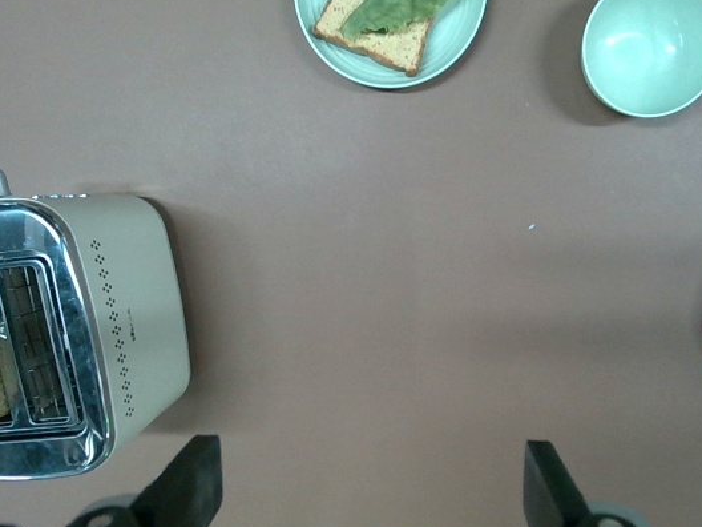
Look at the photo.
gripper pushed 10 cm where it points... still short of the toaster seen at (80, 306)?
yes
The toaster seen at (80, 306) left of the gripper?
yes
